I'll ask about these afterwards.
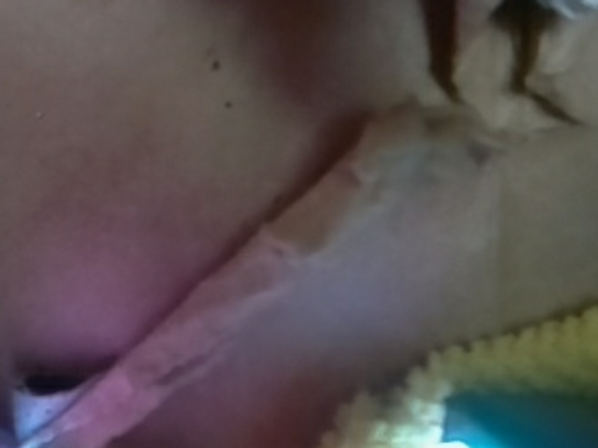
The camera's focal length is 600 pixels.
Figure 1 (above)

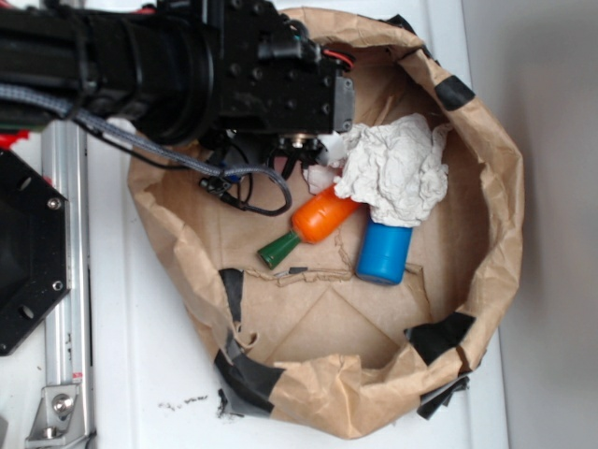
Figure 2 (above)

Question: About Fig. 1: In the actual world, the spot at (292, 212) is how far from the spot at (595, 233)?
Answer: 3.3 centimetres

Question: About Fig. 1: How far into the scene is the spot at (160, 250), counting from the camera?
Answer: 6.0 centimetres

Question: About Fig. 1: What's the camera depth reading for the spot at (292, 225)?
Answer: 6.1 centimetres

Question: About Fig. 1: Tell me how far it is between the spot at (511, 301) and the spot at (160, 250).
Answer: 3.8 centimetres

